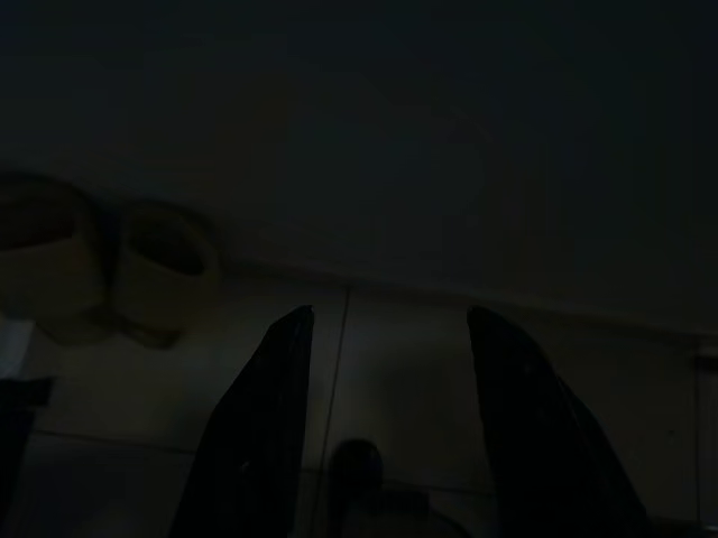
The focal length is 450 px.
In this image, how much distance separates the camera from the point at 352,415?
65.1 centimetres

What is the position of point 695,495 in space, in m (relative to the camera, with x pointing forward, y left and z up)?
(0.703, -0.527, -0.354)

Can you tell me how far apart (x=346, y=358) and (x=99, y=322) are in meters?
0.334

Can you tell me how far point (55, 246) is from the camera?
1.492 feet

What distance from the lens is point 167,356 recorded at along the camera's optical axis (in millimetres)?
630

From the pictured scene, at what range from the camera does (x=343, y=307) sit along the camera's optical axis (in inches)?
26.48

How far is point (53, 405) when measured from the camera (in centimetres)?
60.5

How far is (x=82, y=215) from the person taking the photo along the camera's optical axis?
471mm

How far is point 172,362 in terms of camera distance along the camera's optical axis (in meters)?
0.630

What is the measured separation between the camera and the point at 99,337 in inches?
24.04

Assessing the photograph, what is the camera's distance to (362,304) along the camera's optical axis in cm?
67.8

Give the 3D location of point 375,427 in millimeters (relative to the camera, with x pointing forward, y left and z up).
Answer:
(653, -23, -228)

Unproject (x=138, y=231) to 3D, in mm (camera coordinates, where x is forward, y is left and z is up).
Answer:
(473, 233, 42)
